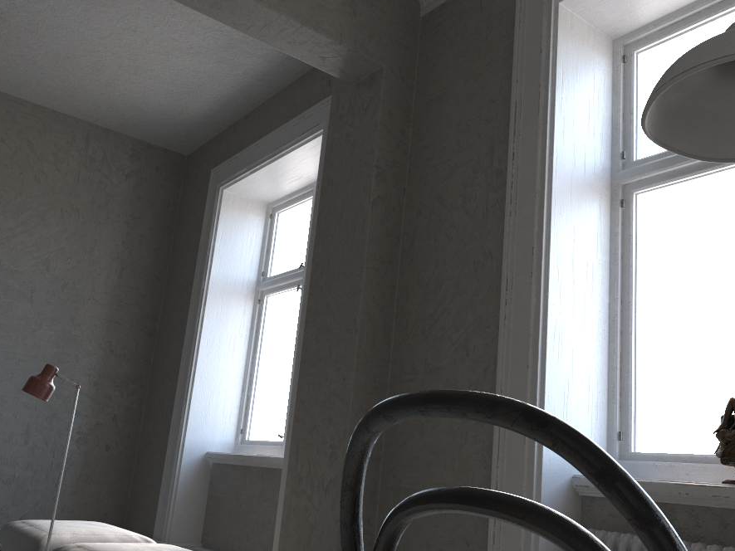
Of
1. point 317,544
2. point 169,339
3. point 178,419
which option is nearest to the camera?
point 317,544

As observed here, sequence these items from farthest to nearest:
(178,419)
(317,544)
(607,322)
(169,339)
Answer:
(169,339)
(178,419)
(317,544)
(607,322)

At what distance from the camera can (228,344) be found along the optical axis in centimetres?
525

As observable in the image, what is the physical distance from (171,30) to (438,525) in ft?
10.7

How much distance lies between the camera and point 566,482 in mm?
2565

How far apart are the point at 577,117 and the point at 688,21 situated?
586mm

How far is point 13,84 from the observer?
5339 millimetres

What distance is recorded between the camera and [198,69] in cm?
487

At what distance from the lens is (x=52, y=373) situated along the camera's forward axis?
266 cm

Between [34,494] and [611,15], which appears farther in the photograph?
[34,494]

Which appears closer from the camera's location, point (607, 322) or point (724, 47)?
point (724, 47)

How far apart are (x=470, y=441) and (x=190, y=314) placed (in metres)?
3.02

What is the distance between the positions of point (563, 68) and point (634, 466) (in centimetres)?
157

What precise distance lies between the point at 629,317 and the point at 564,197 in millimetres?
535

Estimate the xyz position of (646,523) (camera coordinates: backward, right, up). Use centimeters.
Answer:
(-51, 20, -17)

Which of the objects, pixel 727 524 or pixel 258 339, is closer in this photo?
pixel 727 524

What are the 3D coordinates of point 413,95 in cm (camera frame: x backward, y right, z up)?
(-369, 23, 90)

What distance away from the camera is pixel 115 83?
517 centimetres

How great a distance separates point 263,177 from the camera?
5.11 m

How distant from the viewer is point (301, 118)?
4588 mm

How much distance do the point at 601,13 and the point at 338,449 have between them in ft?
7.01

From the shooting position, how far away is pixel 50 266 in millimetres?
5469

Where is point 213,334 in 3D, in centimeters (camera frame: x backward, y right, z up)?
(-520, -108, -41)
